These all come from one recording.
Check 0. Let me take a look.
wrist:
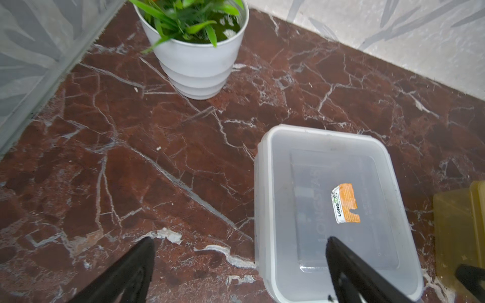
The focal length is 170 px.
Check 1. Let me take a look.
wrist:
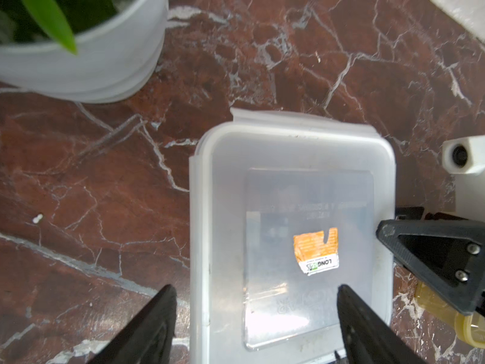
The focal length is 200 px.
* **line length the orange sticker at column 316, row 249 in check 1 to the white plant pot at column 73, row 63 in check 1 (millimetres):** 181
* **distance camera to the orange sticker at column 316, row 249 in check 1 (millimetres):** 168
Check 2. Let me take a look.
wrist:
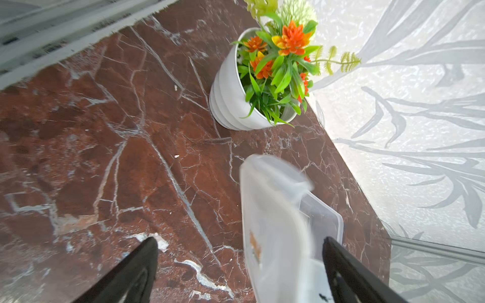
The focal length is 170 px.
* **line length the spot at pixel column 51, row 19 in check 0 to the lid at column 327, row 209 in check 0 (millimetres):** 508
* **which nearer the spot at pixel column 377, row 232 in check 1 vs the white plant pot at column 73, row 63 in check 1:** white plant pot at column 73, row 63 in check 1
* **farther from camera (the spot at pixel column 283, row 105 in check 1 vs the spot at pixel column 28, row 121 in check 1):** spot at pixel column 283, row 105 in check 1
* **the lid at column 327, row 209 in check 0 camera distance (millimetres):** 185
